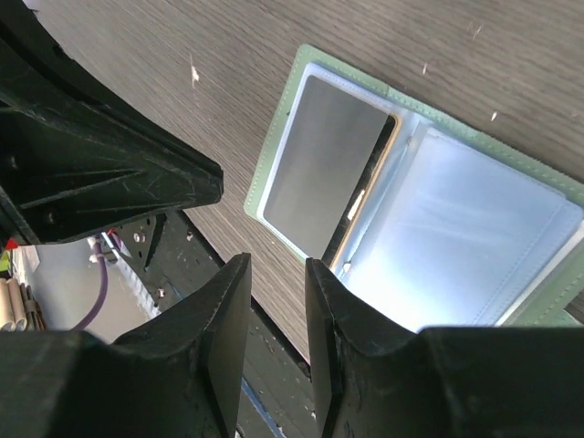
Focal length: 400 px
depth of the point at 485,270:
15.4 centimeters.
farther of the point at 121,28 and the point at 59,233:
The point at 121,28.
sensor-to-point at 407,400 distance:
4.0 centimeters.
the point at 156,183 observed depth:
16.8 centimeters.
depth reading for the point at 224,373:
8.8 centimeters.
